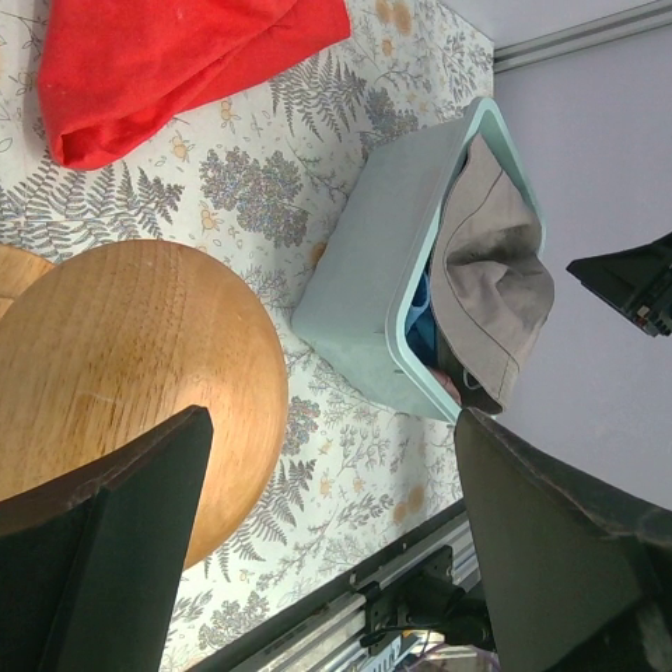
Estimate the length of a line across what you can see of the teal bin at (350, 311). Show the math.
Actual size ≈ 31.9 cm
Edge pixels: (362, 394), (488, 99)
Size in pixels = sqrt((488 - 362)^2 + (394 - 99)^2) = 321 px
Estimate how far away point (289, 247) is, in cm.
53.2
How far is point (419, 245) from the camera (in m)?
0.45
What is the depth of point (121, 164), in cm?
39.7
